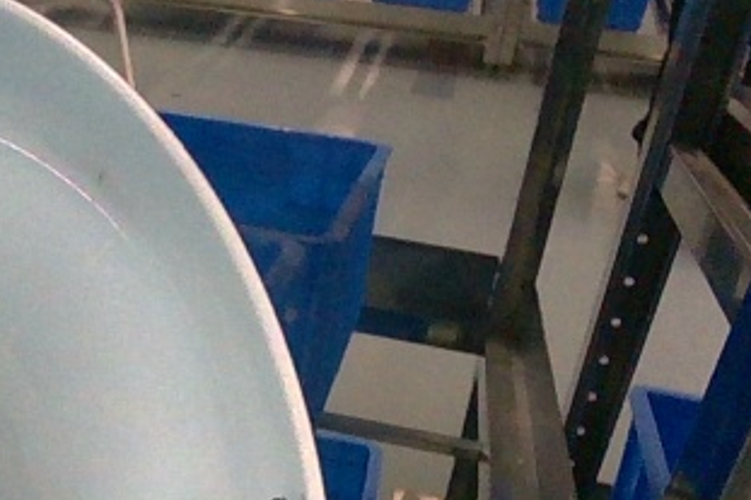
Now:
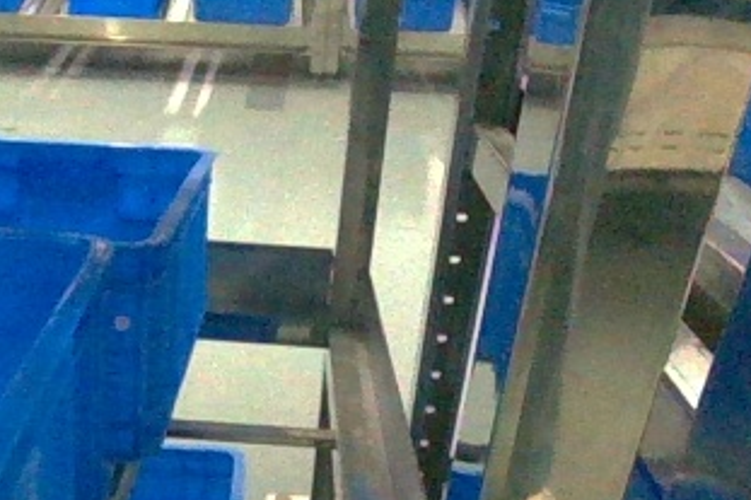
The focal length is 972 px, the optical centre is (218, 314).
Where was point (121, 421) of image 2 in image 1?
hidden
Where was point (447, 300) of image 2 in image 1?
[615, 322]
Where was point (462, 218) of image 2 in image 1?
[642, 240]
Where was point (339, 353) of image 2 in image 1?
[494, 363]
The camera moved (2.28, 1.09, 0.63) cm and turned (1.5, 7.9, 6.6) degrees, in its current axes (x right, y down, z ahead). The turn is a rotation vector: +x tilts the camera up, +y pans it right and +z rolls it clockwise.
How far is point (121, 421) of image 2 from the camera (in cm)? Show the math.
Same point in image 1: hidden, so can't triangulate
Depth ≈ 64.7 cm
